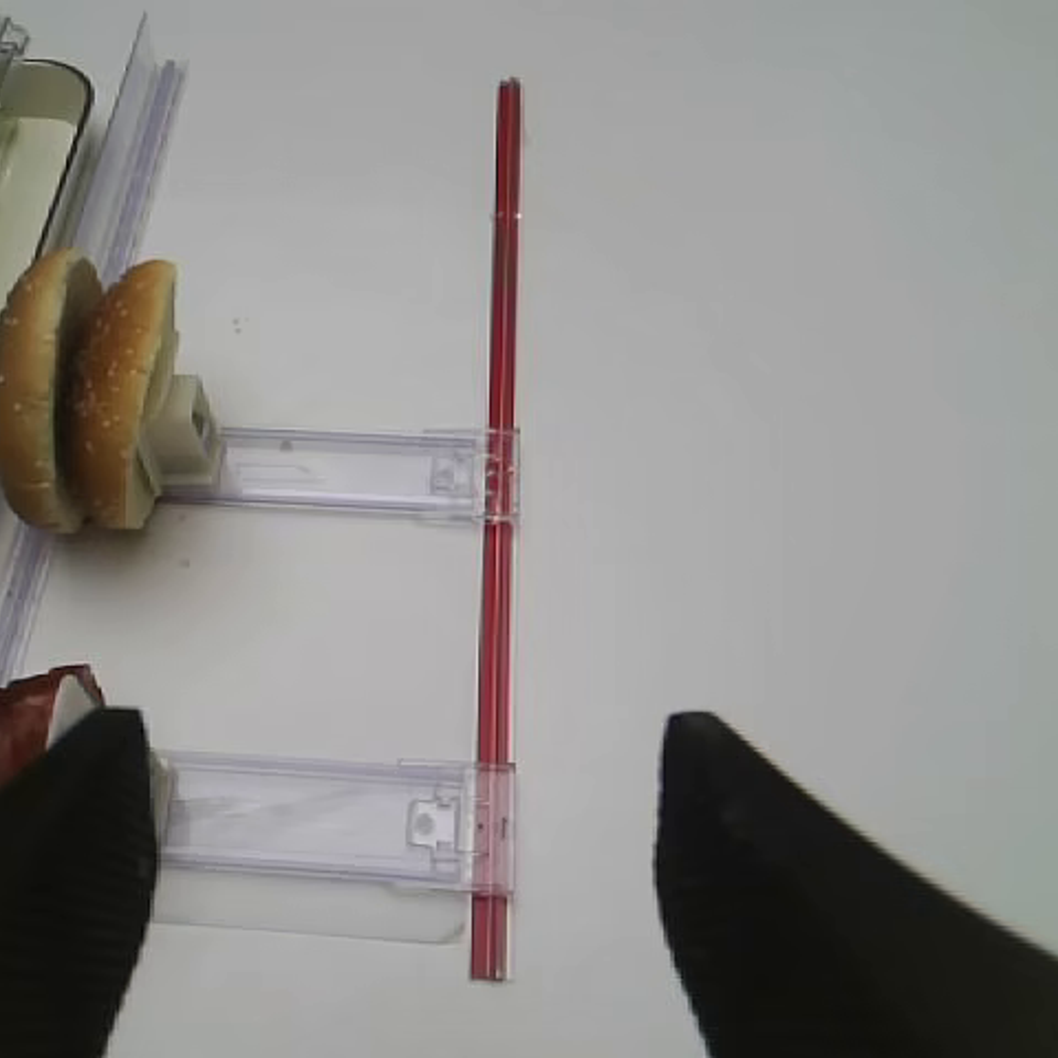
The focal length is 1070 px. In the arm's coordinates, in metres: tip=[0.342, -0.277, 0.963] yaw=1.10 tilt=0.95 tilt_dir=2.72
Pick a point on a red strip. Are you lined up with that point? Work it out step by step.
Red strip: at (497, 605)
Where the gripper would land if lowered straight down: (449, 1029)
Error right in the image ≈ 0.019 m
Error up in the image ≈ 0.131 m
Image right, in the arm's axes = (cos(yaw), sin(yaw)) = (cos(1.10), sin(1.10)) = (0.454, 0.891)
Image up, in the arm's axes = (-sin(yaw), cos(yaw)) = (-0.891, 0.454)
Move = error right × image right + error up × image up = 0.019 × (0.454, 0.891) + 0.131 × (-0.891, 0.454) = (-0.108, 0.076) m
Target = tip + move = (0.342, -0.277) + (-0.108, 0.076) = (0.234, -0.201) m
Distance to move = √((-0.108)² + 0.076²) = 0.132 m
Lined up (within 0.02 m)? 0.132 ≥ 0.02, so no
